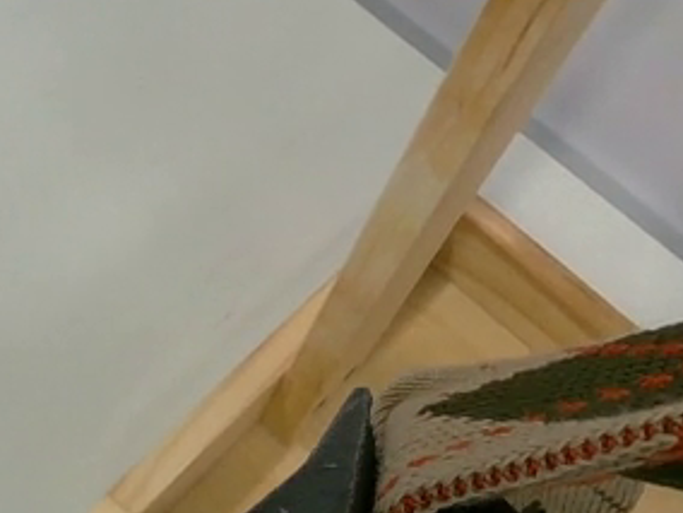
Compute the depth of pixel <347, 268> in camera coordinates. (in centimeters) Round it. It's 31 centimeters away.
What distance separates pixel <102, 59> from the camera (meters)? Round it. Roughly 0.50 meters from the viewpoint.
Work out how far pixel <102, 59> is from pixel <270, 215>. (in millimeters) Approximately 124 millimeters.
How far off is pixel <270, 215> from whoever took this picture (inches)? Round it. Depth: 19 inches.
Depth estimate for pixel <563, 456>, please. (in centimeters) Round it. Maybe 9 centimeters.
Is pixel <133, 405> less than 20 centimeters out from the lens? nope
